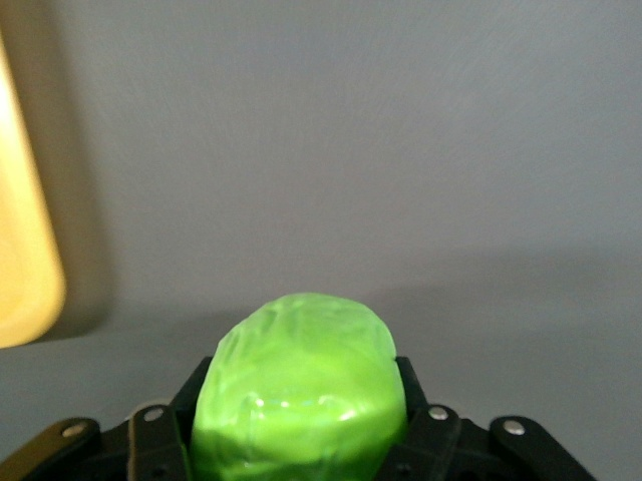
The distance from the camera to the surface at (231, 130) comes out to 9.1 inches.
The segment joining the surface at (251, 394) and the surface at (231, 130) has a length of 6.6 inches.
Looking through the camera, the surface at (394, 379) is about 4.7 inches away.
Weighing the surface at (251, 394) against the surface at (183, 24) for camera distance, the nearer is the surface at (251, 394).
